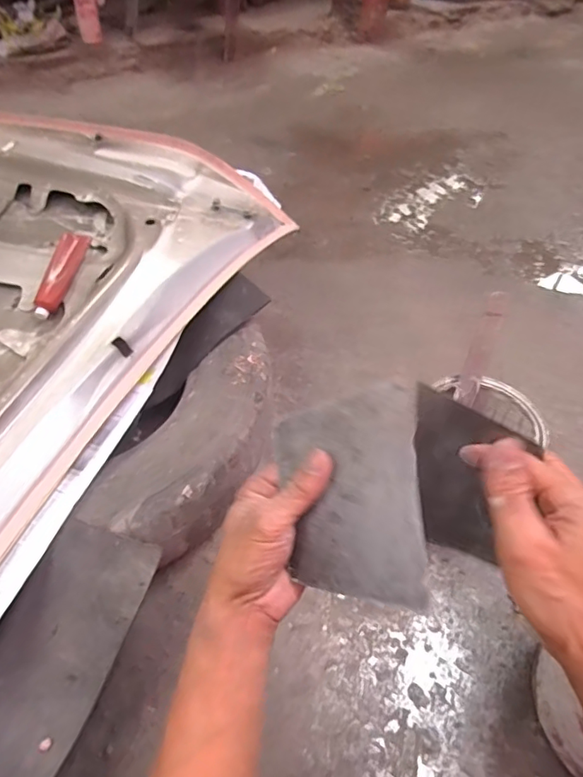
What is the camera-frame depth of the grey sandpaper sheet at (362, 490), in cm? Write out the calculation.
Opposite edges: (376, 383), (391, 605)
Actual size across the view ~ 14.8 cm
Size in pixels = sqrt((391 - 376)**2 + (605 - 383)**2) = 223 px
Focal length ~ 500 px
Depth = focal length * actual size / size in pixels = 500 * 14.8 / 223 = 33.2 cm
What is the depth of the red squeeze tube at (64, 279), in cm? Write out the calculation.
Opposite edges: (79, 233), (39, 316)
Actual size across the view ~ 14.6 cm
Size in pixels = sqrt((79 - 39)**2 + (316 - 233)**2) = 92 px
Depth = focal length * actual size / size in pixels = 500 * 14.6 / 92 = 79.3 cm
